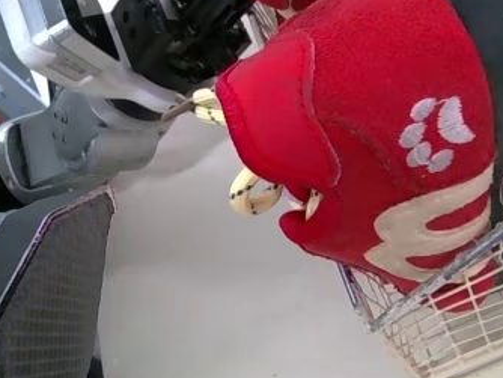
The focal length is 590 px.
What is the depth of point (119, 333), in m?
0.358
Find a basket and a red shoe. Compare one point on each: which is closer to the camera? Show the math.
Basket: at (487, 332), depth: about 25.1 cm
Red shoe: at (359, 110), depth: about 13.2 cm
Comparison: 13.2 < 25.1
Closer to the camera: red shoe
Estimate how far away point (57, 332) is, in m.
0.076
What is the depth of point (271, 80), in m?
0.137
